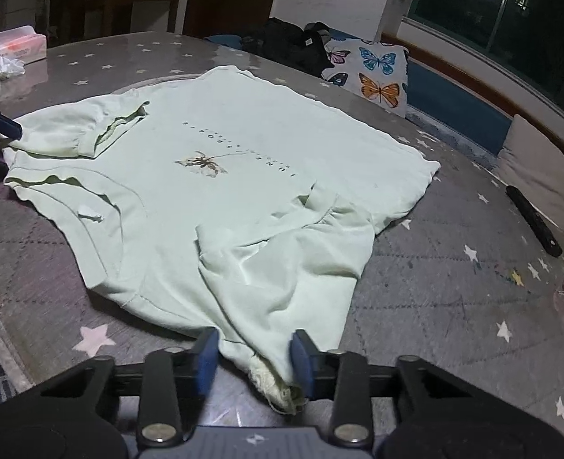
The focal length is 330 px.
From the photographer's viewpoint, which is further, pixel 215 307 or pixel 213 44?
pixel 213 44

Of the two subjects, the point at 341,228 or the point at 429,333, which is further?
the point at 341,228

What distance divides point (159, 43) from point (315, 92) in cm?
41.2

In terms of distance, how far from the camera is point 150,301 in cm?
16.5

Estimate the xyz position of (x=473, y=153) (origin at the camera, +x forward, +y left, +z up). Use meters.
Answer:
(1.594, -1.080, 0.443)

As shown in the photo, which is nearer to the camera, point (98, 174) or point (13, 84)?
point (98, 174)

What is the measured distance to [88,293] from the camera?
164 mm

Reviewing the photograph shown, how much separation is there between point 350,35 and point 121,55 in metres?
1.676

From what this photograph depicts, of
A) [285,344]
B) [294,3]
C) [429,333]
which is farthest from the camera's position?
[294,3]

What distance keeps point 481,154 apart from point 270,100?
160.7cm

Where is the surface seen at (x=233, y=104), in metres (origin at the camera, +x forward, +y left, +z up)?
(0.419, 0.062, 0.169)

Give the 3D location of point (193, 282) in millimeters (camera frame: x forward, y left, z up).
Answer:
(180, 50, -30)

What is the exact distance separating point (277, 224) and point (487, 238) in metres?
0.273

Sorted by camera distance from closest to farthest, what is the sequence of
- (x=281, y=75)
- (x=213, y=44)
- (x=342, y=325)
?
(x=342, y=325), (x=281, y=75), (x=213, y=44)

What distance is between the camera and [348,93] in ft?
2.041

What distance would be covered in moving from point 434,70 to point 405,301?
2038 millimetres

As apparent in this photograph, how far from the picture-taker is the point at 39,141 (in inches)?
9.73

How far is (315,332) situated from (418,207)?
8.90 inches

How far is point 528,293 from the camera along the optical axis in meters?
0.286

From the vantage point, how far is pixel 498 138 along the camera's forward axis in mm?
1493

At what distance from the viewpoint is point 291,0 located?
1.882m

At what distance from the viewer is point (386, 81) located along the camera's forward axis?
1524 millimetres

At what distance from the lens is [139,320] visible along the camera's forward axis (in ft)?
0.531
